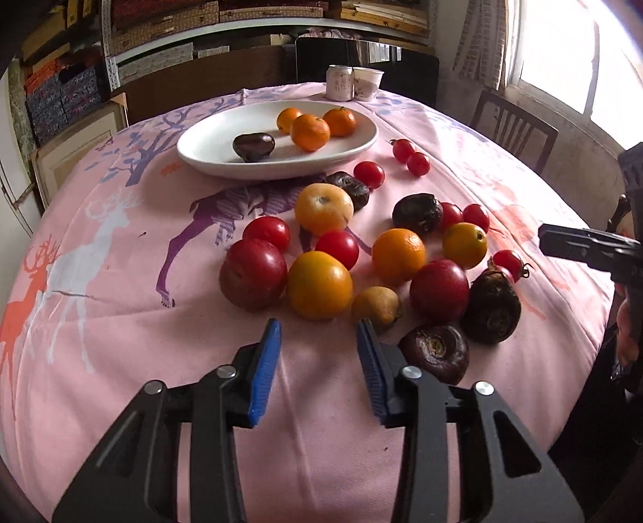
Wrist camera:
Query: Tell me how far into the scene the pink deer tablecloth at (121, 302) sits, measured from the camera.
(A) 22 mm
(B) 144 mm
(C) 41 mm
(D) 77 mm
Result: B
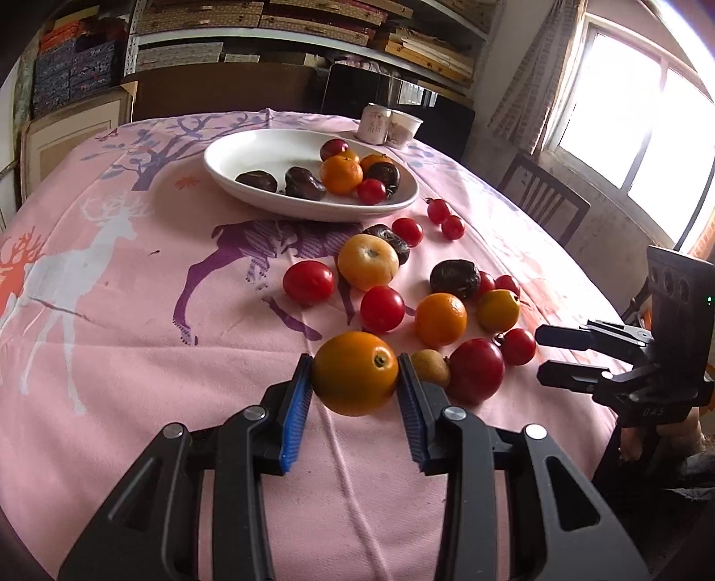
Query: Tell me how far into the scene the can at (374, 124) sits, measured from the camera.
(A) 773 mm
(B) 508 mm
Result: B
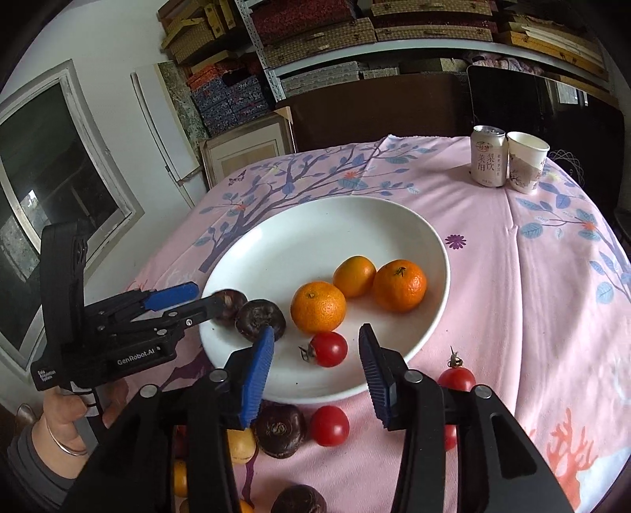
Query: Tell me how far into the scene the white plate at (323, 237) sits, measured from the camera.
(A) 307 mm
(B) 161 mm
(C) 586 mm
(D) 1118 mm
Result: A
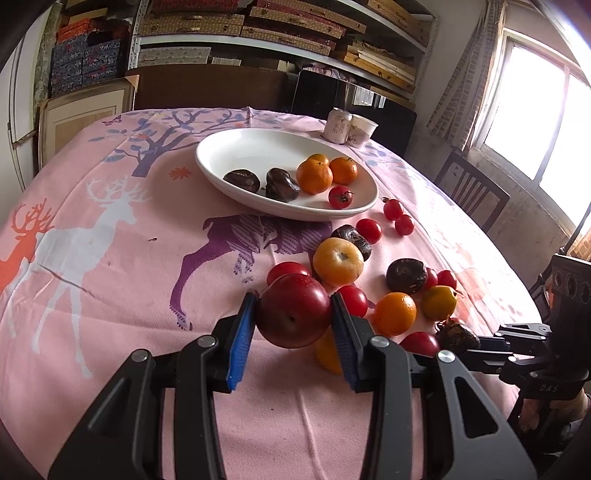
Query: Tell me how far into the scene the spot at pixel (110, 250) sits, measured from the camera.
(A) 155 mm
(B) 42 mm
(C) 299 mm
(D) 80 mm
Result: A
